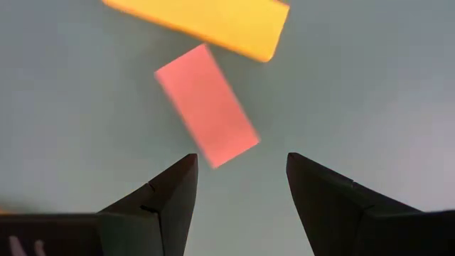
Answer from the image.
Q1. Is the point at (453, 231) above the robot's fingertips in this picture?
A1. no

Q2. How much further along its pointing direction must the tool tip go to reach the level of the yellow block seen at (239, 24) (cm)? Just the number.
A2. 3.3

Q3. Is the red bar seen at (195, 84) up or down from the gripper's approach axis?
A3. up

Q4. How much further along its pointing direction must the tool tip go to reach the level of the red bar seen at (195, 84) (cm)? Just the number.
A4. 2.4

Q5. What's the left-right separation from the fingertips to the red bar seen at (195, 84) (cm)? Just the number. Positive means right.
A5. -2.7

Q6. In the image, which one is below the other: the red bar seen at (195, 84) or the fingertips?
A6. the fingertips

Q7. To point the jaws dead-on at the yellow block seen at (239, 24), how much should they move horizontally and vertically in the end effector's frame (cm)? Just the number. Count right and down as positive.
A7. -0.4, -6.3

